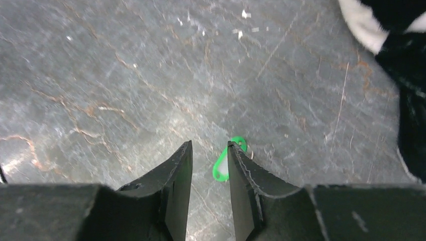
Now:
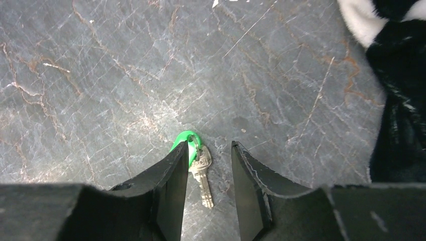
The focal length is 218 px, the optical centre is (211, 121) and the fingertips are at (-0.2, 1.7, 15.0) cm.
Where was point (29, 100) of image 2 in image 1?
[92, 141]
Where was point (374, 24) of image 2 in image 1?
[379, 35]
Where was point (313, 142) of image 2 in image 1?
[347, 135]
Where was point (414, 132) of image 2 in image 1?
out of view
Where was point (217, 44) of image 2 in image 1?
[249, 68]
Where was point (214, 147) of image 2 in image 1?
[264, 154]
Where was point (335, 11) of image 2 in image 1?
[341, 27]
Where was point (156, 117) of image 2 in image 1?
[209, 137]
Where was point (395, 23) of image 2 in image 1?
[398, 35]
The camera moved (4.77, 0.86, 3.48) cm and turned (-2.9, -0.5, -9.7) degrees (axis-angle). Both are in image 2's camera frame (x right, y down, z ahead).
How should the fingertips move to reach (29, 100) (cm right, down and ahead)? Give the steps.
In image 1: (92, 141)
Lens distortion: small
Corrected for the turn = (92, 141) rotated by (2.9, 0.5, 9.7) degrees = (94, 110)
Shift in x = 94 − 29 = 65 px
Pixels from centre = 94 − 211 = -117 px
Depth = (focal length × move right − pixels from centre × move ahead) / shift = (218 × 4.77 − (-117) × 3.48) / 65 = (1039.86 − (-407.16)) / 65 = 1447.02 / 65 = 22.3 cm
Right of the camera ≈ -18.9 cm
Down from the camera ≈ -2.1 cm
From the fingertips = (right, down, depth) − fingertips = (-18.9, -2.1, 22.3) − (-0.2, 1.7, 15.0) = (-18.7, -3.8, 7.3) cm
Is that point where the fingertips would close? no
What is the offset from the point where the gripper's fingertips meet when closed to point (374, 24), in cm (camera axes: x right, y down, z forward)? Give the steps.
In image 1: (379, 35)
Lens distortion: small
Corrected for the turn = (379, 35) rotated by (2.9, 0.5, 9.7) degrees = (399, 52)
Shift in y = 52 − 24 = 28 px
Pixels from centre = 52 − 121 = -69 px
Depth = (focal length × move down − pixels from centre × move ahead) / shift = (218 × 0.86 − (-69) × 3.48) / 28 = (187.48 − (-240.12)) / 28 = 427.6 / 28 = 15.3 cm
Right of the camera = (x − centre x) × depth / focal length = (374 − 211) × 15.3 / 218 = 11.4 cm
Down from the camera = (y − centre y) × depth / focal length = (24 − 121) × 15.3 / 218 = -6.8 cm
From the fingertips = (right, down, depth) − fingertips = (11.4, -6.8, 15.3) − (-0.2, 1.7, 15.0) = (11.6, -8.5, 0.3) cm
Is that point where the fingertips would close? no
